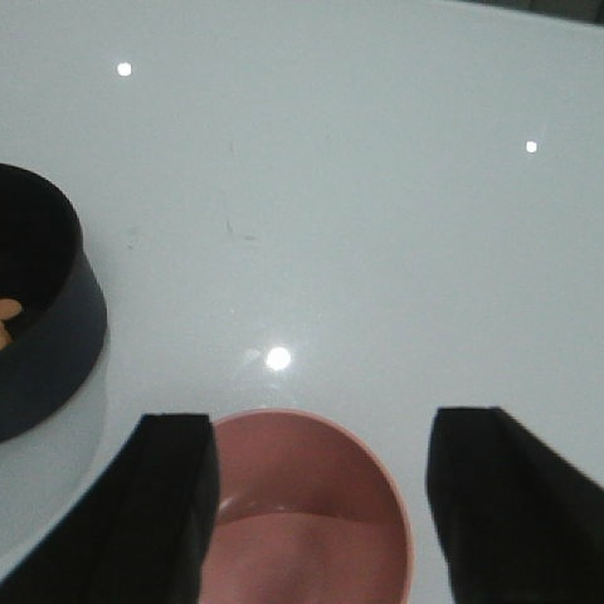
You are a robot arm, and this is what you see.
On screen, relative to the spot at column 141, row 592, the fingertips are higher.
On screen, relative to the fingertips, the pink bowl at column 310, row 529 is lower.
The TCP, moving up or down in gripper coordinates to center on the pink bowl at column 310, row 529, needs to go 0.171 m down.
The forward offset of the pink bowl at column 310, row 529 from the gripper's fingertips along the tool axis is 0.173 m.
